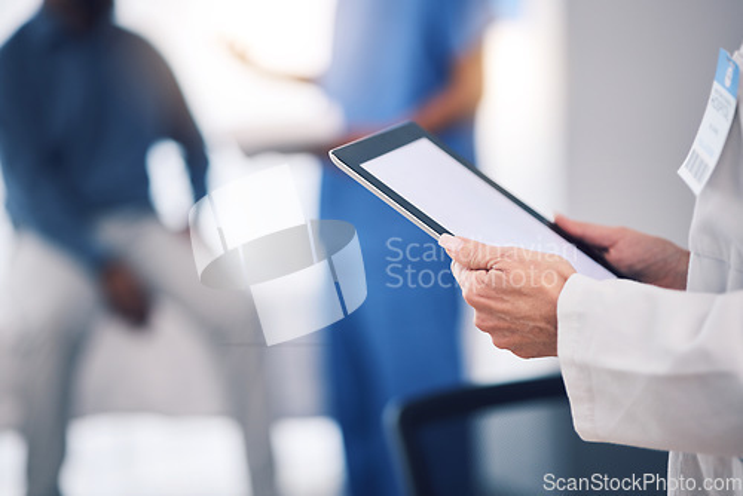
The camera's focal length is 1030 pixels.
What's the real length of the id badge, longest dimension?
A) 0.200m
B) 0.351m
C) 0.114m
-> C) 0.114m
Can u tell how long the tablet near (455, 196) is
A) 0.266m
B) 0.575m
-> A) 0.266m
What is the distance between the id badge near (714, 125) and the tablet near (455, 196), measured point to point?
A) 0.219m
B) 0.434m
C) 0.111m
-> A) 0.219m
